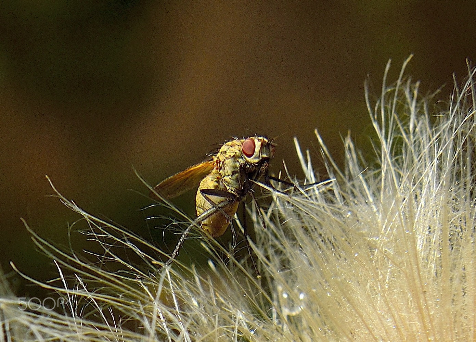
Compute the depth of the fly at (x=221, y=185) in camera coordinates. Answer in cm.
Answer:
approx. 5.2 centimeters
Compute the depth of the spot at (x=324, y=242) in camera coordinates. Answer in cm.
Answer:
approx. 4.6 centimeters
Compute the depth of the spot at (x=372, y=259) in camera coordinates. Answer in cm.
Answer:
approx. 4.3 centimeters
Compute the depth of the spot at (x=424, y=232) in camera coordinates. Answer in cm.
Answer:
approx. 4.4 centimeters
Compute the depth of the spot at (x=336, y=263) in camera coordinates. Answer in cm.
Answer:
approx. 4.4 centimeters
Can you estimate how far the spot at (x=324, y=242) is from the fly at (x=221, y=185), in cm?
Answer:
approx. 1.0 centimeters
